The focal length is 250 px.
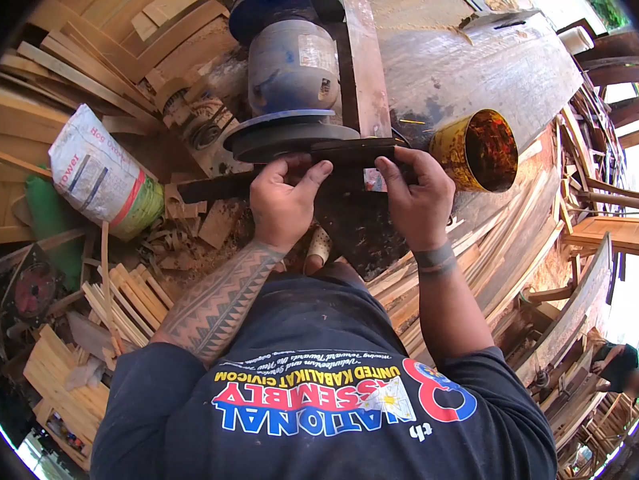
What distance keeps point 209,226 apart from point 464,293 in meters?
1.17

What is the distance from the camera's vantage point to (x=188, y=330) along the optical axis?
0.28m

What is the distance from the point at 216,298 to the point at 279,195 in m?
0.16

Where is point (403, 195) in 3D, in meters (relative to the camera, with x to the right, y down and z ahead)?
(0.100, -0.054, 0.279)

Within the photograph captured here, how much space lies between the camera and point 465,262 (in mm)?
1283

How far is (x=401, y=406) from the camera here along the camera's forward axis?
18.1cm

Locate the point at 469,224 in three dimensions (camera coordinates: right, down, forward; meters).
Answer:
(0.842, -0.090, 1.201)

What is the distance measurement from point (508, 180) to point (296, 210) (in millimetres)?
430

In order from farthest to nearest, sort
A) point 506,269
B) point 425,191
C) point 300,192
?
point 506,269 → point 300,192 → point 425,191

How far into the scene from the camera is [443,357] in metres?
0.32

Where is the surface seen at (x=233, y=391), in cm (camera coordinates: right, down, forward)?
(-7.9, 13.6, 18.2)

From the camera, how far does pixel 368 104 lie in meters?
0.34

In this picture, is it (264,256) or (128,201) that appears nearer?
(264,256)

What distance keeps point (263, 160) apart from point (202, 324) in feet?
0.78

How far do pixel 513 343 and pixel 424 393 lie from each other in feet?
6.98

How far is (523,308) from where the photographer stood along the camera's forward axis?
1.39 m

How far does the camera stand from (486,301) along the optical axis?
4.028 feet

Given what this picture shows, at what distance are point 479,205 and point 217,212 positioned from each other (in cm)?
140.9

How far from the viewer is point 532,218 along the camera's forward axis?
1.16 m

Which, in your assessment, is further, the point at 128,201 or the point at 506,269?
the point at 506,269

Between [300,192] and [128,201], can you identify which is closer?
[300,192]

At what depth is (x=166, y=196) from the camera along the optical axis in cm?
105.0

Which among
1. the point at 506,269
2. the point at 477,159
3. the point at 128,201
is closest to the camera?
the point at 477,159
